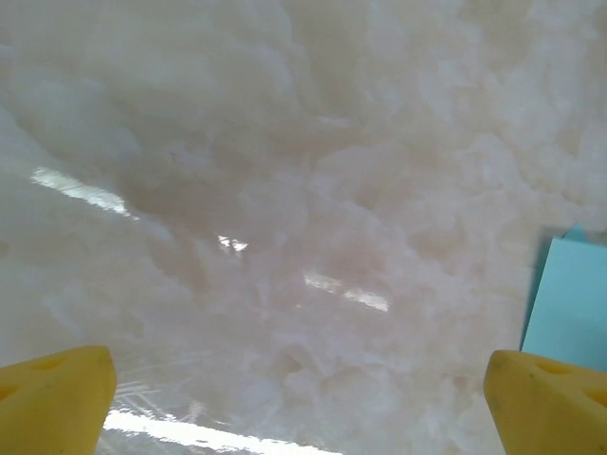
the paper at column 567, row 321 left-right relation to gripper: Right
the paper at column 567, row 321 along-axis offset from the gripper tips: 4.0 inches
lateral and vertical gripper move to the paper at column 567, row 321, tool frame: 6.2 inches right; 2.8 inches down
